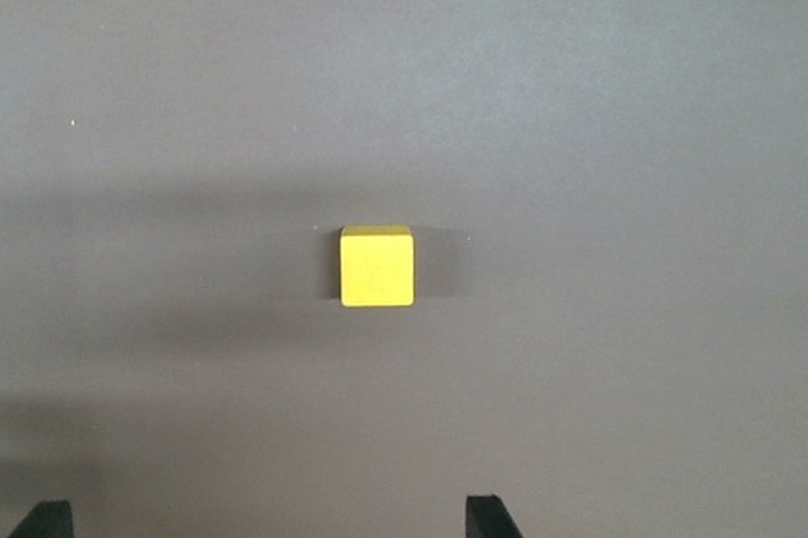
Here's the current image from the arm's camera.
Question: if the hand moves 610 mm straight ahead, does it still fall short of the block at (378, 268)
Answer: no

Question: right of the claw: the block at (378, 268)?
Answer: yes

